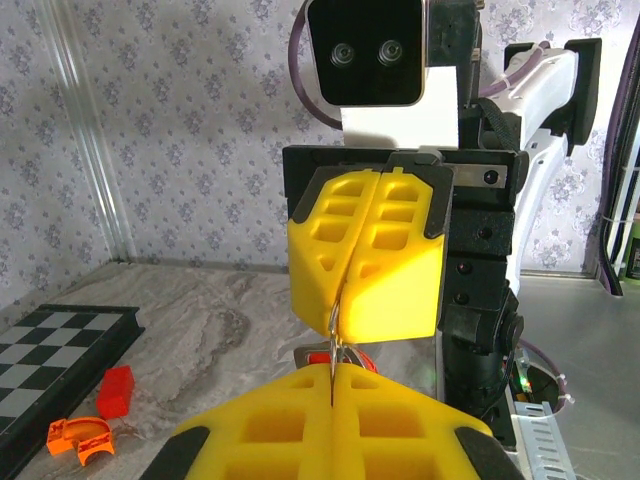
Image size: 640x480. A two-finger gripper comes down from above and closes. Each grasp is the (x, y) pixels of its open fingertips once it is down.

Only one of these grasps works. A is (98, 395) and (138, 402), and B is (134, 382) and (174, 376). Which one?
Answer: A

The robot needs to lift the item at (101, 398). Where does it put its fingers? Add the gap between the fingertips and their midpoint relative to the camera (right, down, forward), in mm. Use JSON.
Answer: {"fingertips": [[88, 402], [148, 389]], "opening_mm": 72, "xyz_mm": [-264, 198, 498]}

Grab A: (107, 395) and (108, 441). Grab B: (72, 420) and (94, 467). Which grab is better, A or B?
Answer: B

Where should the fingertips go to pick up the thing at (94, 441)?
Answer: [[87, 415], [88, 468]]

